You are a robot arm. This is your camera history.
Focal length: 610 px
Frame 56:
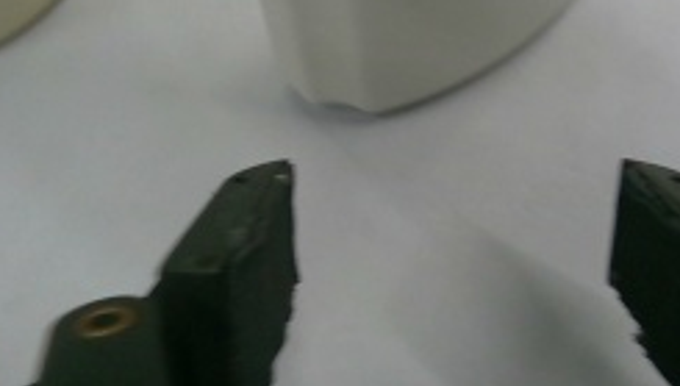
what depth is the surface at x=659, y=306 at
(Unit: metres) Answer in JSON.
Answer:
{"estimate_m": 0.079}
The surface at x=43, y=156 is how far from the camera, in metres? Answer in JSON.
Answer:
{"estimate_m": 0.162}
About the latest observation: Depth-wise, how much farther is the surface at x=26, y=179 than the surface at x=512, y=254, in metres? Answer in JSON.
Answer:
{"estimate_m": 0.031}
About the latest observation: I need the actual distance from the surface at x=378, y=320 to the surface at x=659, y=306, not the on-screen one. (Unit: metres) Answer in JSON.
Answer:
{"estimate_m": 0.061}
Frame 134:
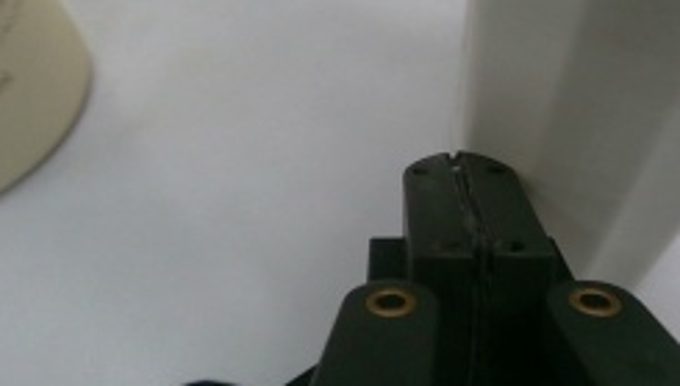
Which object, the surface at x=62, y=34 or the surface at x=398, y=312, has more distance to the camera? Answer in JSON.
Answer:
{"estimate": "surface at x=62, y=34"}
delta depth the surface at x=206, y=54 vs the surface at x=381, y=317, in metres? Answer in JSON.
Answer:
{"estimate_m": 0.111}
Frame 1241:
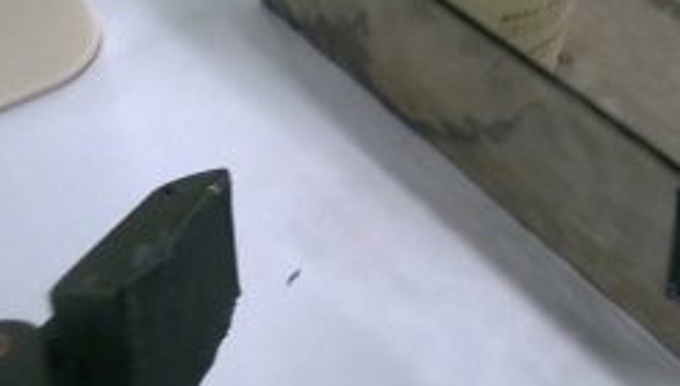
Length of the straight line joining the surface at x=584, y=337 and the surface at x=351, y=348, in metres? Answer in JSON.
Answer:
{"estimate_m": 0.077}
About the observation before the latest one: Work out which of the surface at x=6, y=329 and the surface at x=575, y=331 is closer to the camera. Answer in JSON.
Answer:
{"estimate": "surface at x=575, y=331"}
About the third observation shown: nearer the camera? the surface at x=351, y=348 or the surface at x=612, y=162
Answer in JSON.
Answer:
{"estimate": "surface at x=612, y=162"}
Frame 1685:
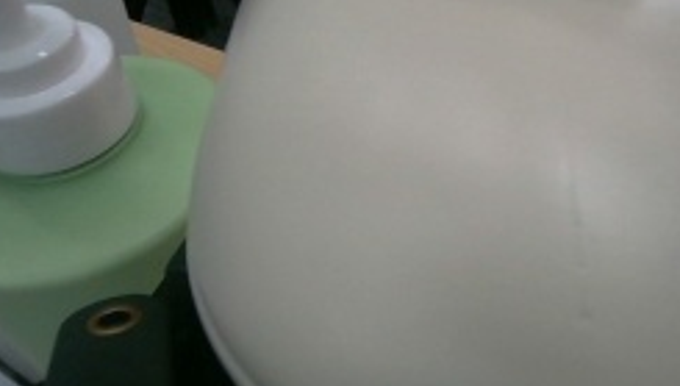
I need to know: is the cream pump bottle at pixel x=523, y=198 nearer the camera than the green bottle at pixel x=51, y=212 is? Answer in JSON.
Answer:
{"estimate": true}
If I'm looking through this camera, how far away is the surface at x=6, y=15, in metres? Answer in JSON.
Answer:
{"estimate_m": 0.126}
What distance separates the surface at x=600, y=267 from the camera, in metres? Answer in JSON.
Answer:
{"estimate_m": 0.054}
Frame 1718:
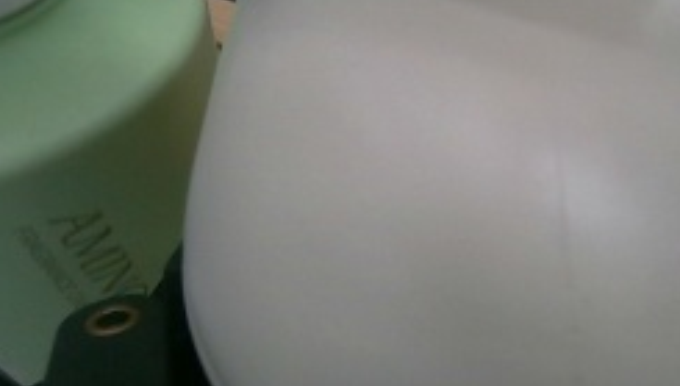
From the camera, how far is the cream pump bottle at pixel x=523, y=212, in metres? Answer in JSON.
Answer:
{"estimate_m": 0.056}
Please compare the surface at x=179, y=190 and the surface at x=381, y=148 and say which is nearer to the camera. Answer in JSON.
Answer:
{"estimate": "surface at x=381, y=148"}
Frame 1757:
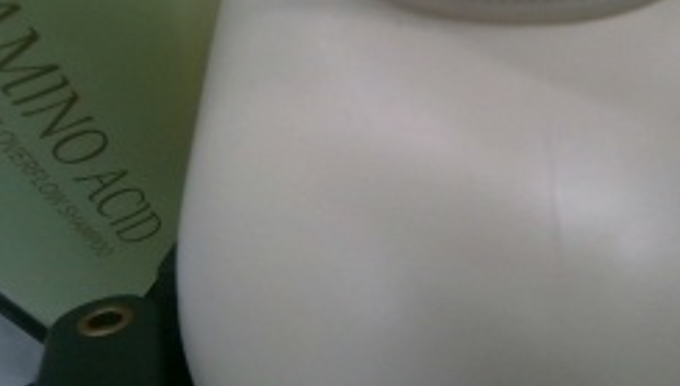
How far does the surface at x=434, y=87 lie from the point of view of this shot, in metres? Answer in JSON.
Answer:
{"estimate_m": 0.062}
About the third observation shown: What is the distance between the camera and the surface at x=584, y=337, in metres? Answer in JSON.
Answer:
{"estimate_m": 0.193}
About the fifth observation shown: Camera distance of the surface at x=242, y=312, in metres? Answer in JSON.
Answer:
{"estimate_m": 0.066}
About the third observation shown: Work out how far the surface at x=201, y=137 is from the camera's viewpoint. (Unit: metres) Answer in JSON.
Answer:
{"estimate_m": 0.251}
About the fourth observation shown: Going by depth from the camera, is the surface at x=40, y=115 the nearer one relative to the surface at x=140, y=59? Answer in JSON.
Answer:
{"estimate": true}
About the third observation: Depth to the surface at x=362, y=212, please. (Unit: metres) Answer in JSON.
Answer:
{"estimate_m": 0.226}
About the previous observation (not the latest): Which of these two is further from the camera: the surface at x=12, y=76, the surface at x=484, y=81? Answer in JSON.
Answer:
{"estimate": "surface at x=12, y=76"}
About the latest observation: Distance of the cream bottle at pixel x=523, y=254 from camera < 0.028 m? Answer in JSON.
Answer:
{"estimate": false}
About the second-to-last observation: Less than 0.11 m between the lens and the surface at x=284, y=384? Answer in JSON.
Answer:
{"estimate": true}
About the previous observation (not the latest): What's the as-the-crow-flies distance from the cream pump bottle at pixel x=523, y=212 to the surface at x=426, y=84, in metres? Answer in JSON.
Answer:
{"estimate_m": 0.017}
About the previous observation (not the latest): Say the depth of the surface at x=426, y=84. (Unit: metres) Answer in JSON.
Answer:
{"estimate_m": 0.062}
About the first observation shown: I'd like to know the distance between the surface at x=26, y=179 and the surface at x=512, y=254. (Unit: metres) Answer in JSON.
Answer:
{"estimate_m": 0.121}
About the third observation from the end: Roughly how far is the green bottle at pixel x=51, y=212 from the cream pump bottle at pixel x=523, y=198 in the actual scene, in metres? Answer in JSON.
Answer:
{"estimate_m": 0.116}
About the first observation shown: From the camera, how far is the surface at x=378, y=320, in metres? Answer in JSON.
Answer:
{"estimate_m": 0.128}
